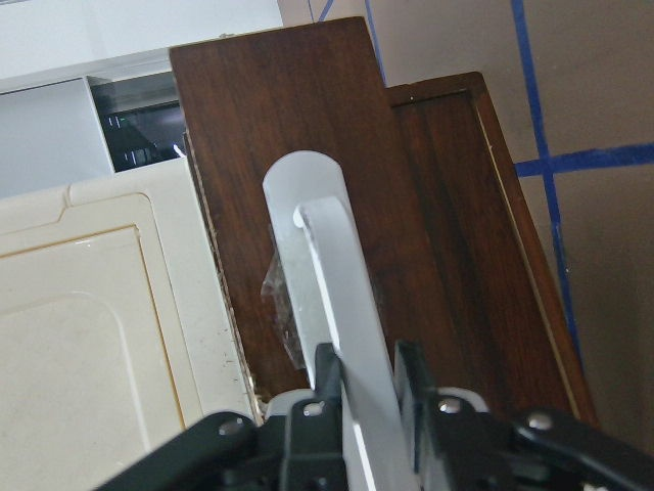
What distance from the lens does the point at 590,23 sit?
0.749ft

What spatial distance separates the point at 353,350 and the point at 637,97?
17.9cm

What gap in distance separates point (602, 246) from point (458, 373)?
13.4cm

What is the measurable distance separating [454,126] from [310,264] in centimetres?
19.5

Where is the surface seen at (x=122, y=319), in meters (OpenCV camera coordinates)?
(-0.124, 0.044, 0.279)

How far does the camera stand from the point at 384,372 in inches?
5.61

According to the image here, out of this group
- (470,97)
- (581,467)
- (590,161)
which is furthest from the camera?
(470,97)

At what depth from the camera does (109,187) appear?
0.950 feet

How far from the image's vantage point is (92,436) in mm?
269

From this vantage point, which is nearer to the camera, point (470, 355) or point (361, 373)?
point (361, 373)

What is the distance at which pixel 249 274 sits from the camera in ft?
0.581

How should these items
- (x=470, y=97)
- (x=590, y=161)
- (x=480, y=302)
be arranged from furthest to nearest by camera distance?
1. (x=470, y=97)
2. (x=480, y=302)
3. (x=590, y=161)

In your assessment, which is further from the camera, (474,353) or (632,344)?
(474,353)

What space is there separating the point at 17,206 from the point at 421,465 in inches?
10.61

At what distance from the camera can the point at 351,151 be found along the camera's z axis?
0.185m

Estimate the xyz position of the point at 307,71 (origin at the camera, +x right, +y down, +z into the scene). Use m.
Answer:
(-0.011, -0.067, 0.185)

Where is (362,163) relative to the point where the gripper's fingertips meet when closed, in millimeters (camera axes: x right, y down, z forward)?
(-1, -70, 25)

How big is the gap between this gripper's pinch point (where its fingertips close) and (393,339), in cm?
2.4

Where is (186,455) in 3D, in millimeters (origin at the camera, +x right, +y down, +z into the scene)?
(-29, 42, 94)

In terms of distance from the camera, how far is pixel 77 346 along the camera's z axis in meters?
0.274

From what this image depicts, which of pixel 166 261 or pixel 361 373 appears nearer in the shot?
pixel 361 373

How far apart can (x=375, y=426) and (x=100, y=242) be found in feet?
0.705

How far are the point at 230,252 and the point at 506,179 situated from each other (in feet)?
0.695

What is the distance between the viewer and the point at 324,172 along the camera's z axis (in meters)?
0.176

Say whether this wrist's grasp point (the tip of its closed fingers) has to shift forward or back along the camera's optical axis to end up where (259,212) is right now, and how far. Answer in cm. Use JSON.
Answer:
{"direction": "forward", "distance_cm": 2.1}

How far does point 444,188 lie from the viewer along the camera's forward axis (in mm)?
311

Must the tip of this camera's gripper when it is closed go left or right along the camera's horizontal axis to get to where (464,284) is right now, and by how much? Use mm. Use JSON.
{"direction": "right", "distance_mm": 70}
